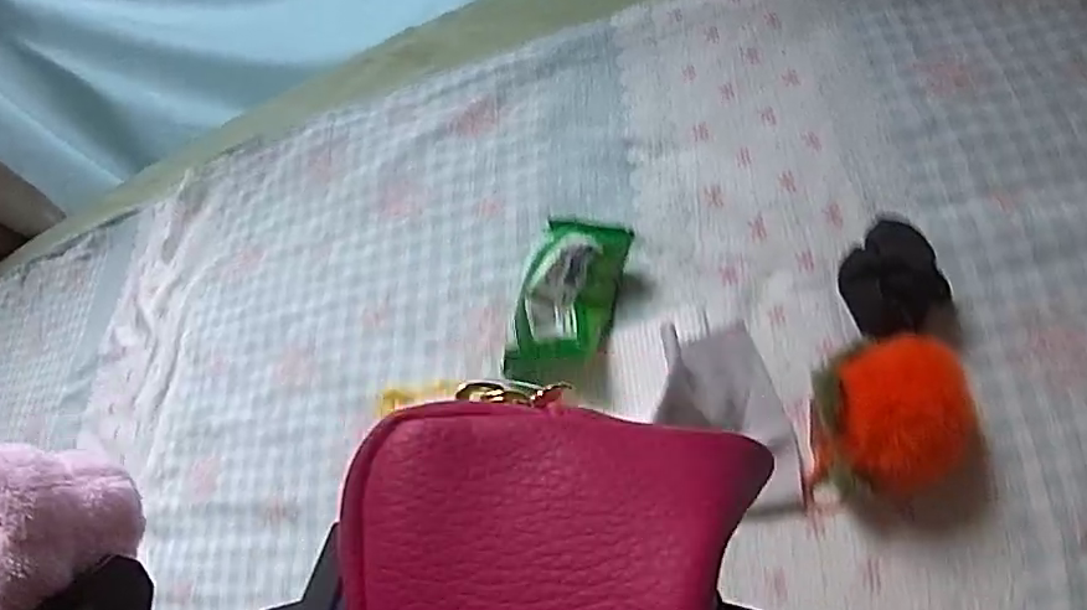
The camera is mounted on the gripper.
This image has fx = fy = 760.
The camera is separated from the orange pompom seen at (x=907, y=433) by 0.302 meters.
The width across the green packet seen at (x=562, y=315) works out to 0.058 meters.
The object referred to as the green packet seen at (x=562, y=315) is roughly 0.103 meters long.
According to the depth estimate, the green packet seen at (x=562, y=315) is 0.444 meters from the camera.
